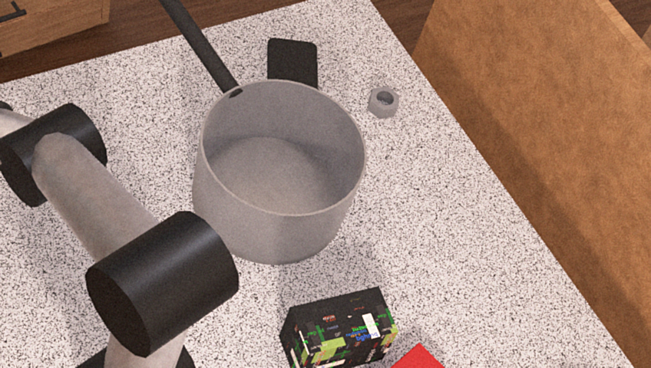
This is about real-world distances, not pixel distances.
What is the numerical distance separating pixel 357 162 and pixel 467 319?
234 millimetres

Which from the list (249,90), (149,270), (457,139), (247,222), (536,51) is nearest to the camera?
(149,270)

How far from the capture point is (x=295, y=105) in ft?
4.578

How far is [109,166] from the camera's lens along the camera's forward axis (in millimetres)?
1377

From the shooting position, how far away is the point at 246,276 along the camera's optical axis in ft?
4.360

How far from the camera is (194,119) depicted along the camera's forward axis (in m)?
1.446

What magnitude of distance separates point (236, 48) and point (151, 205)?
0.944 feet

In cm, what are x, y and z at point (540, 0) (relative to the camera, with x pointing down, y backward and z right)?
(-26.3, -159.0, 30.7)

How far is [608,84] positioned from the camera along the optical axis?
4.991 feet

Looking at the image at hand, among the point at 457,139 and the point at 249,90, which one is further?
the point at 457,139

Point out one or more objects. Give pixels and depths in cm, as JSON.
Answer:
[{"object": "pot", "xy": [272, 161], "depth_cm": 142.9}]

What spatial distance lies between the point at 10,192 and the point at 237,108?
0.291 m

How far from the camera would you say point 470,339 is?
1.345m

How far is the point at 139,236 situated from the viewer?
0.847 metres

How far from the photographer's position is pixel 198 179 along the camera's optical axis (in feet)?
4.314

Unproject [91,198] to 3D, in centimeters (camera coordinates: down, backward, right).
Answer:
(1.2, -95.7, -20.2)

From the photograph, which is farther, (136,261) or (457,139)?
(457,139)

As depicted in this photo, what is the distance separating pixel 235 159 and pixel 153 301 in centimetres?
62.7
